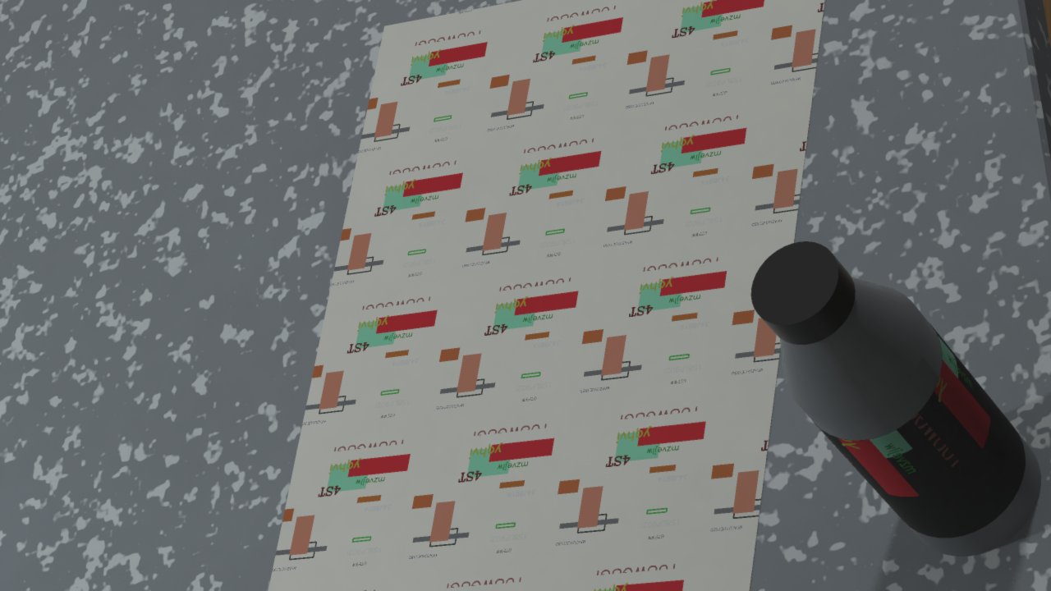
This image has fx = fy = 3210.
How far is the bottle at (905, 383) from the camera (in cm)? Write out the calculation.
Actual size ≈ 4.9 cm
Edges: (835, 446), (947, 346)
Size in the image = √((947 - 835)² + (446 - 346)²) = 150 px
Depth = focal length × actual size / size in the image = 3210 × 4.9 / 150 = 104.9 cm
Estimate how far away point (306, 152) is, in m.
1.357
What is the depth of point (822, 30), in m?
1.249
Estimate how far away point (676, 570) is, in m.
1.155
